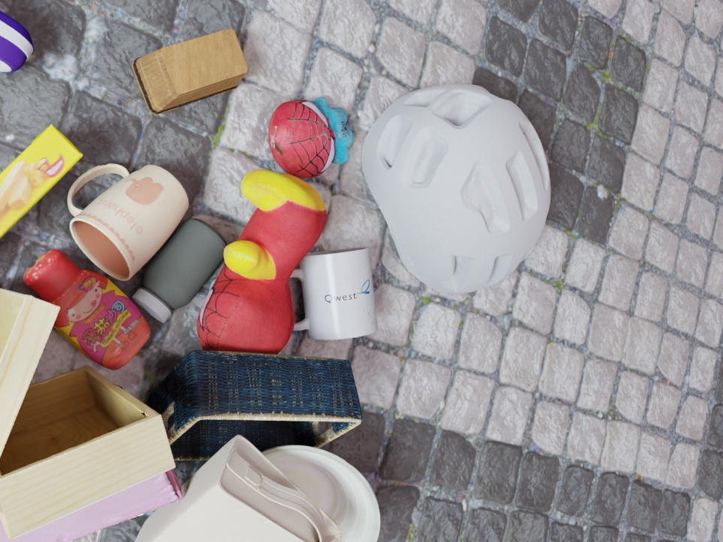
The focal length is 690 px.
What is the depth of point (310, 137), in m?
0.78
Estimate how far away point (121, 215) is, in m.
0.66
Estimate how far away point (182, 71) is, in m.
0.71
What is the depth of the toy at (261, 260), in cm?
72.3
